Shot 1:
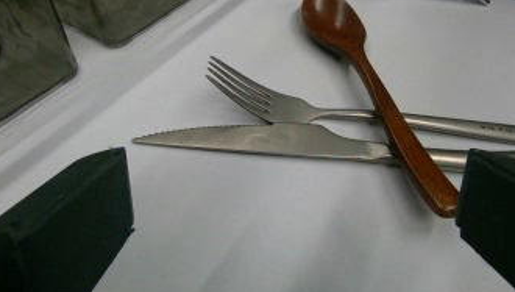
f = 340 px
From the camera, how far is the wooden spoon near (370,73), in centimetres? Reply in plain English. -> Seen from the camera, the wooden spoon near (370,73) lies at a depth of 19.0 centimeters.
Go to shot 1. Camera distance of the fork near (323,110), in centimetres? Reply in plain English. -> The camera sees the fork near (323,110) at a depth of 18.9 centimeters.
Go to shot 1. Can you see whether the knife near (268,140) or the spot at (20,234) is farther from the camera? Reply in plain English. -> Between the knife near (268,140) and the spot at (20,234), the greater distance from the camera belongs to the knife near (268,140).
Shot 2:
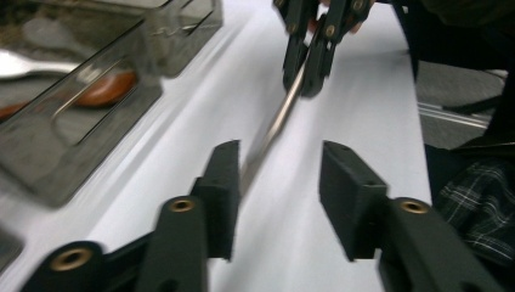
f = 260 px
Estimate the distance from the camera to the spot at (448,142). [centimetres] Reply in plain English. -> The camera sees the spot at (448,142) at a depth of 105.1 centimeters.
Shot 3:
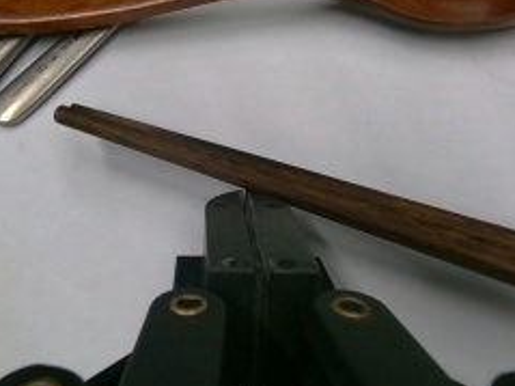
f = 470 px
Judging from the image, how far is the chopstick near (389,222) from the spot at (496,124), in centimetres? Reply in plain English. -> In the real scene, the chopstick near (389,222) and the spot at (496,124) are separated by 6.1 centimeters, point to point.
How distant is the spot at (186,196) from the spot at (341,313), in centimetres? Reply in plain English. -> The spot at (341,313) and the spot at (186,196) are 6.1 centimeters apart.
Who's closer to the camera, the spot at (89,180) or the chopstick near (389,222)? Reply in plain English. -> In the comparison between the spot at (89,180) and the chopstick near (389,222), the closer to the camera is the chopstick near (389,222).
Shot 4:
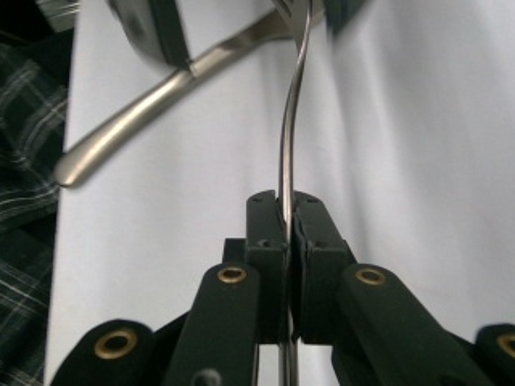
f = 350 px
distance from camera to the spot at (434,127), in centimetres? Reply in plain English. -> Measured from the camera, the spot at (434,127) is 14.7 centimeters away.
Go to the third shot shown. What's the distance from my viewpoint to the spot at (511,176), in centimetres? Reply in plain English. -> The distance between the lens and the spot at (511,176) is 11.8 centimeters.
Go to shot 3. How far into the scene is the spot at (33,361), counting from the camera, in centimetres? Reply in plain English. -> The range from the camera to the spot at (33,361) is 10.1 centimeters.
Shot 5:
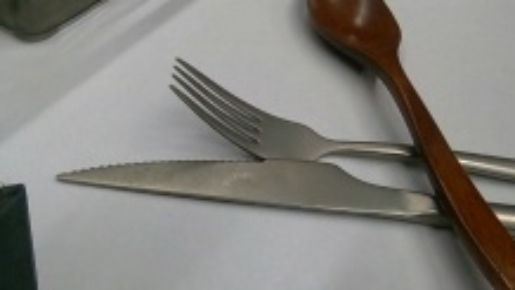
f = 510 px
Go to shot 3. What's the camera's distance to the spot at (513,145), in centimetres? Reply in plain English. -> By my estimate, the spot at (513,145) is 12.1 centimeters from the camera.
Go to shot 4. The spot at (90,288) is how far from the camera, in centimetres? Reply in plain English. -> The spot at (90,288) sits 15.1 centimeters from the camera.
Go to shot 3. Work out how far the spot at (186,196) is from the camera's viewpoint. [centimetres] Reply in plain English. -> The distance between the lens and the spot at (186,196) is 11.8 centimeters.
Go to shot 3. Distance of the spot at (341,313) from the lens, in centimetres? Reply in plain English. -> In camera coordinates, the spot at (341,313) has a depth of 6.7 centimeters.
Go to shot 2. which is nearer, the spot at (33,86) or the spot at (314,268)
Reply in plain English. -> Out of the spot at (33,86) and the spot at (314,268), closest to the camera is the spot at (314,268).
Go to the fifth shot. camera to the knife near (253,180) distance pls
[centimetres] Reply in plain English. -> The estimated depth of the knife near (253,180) from the camera is 17.9 centimeters.
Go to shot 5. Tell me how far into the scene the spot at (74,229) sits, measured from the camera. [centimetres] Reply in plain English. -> The spot at (74,229) is at a depth of 15.9 centimeters.
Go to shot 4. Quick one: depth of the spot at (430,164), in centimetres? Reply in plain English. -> Looking through the camera, the spot at (430,164) is about 14.2 centimeters away.
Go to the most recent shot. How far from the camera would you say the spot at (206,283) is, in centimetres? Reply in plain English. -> The depth of the spot at (206,283) is 15.3 centimeters.
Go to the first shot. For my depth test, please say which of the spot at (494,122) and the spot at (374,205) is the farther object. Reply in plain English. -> Between the spot at (494,122) and the spot at (374,205), the greater distance from the camera belongs to the spot at (494,122).
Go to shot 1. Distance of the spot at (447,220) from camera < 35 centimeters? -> Yes
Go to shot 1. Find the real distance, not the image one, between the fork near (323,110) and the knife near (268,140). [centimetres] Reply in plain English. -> Measured in 3D, the distance from the fork near (323,110) to the knife near (268,140) is 3.8 centimeters.
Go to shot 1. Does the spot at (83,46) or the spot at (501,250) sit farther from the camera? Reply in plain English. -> Depth comparison of the spot at (83,46) and the spot at (501,250): the farther is the spot at (83,46).
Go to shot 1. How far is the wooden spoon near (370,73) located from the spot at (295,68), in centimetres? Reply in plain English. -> Measured in 3D, the distance from the wooden spoon near (370,73) to the spot at (295,68) is 4.7 centimeters.
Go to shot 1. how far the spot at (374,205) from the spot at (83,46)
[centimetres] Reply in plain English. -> From the spot at (374,205) to the spot at (83,46) it is 19.4 centimeters.
